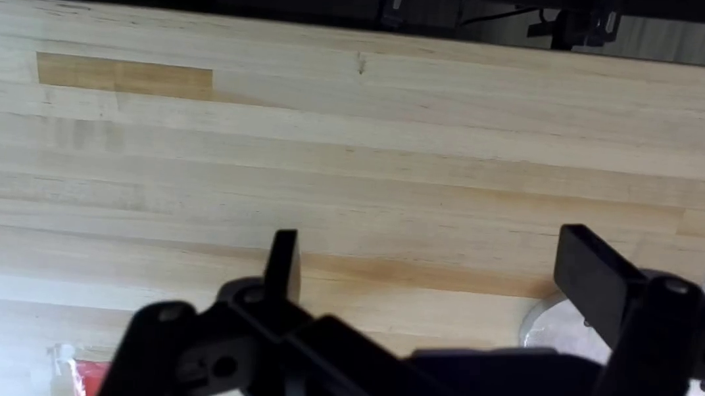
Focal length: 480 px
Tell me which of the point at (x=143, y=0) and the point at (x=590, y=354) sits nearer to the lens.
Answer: The point at (x=143, y=0).
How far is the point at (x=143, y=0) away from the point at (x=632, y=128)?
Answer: 54.8 cm.
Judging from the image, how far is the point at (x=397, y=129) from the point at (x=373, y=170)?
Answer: 5.3 cm.
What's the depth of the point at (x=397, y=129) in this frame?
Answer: 53.5 cm.
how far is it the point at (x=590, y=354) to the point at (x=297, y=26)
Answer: 52.8 cm.
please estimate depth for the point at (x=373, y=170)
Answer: 54.8 cm.
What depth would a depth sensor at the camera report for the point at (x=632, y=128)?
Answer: 54.3 cm.
